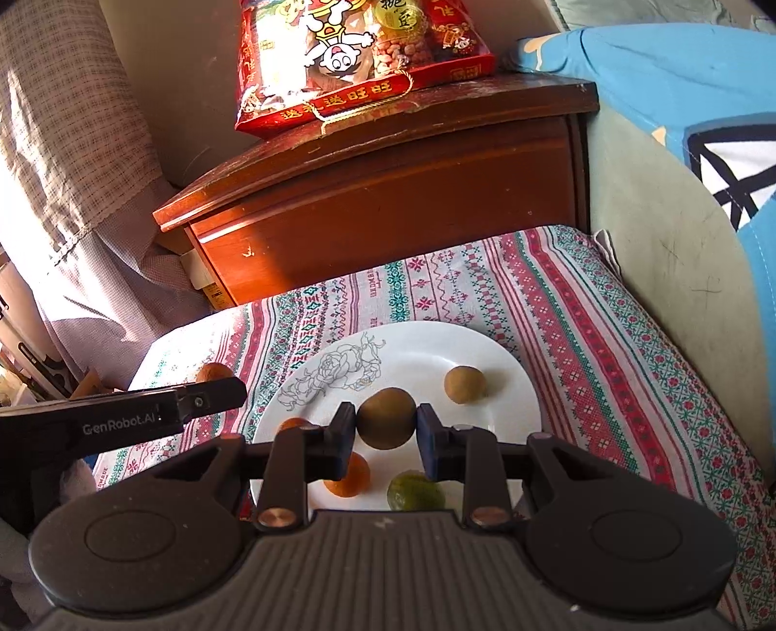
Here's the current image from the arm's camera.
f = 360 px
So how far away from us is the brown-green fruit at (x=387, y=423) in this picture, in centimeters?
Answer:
Estimated at 13.2 centimeters.
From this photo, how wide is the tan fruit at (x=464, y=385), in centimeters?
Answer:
My estimate is 2.8 centimeters.
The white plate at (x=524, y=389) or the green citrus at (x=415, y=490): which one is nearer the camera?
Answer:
The green citrus, I think.
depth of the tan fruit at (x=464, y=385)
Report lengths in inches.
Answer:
8.8 inches.
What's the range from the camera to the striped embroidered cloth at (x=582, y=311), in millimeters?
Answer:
Roughly 264 millimeters.
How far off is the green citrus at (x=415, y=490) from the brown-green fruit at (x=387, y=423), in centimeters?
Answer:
I'd say 6.7 centimeters.
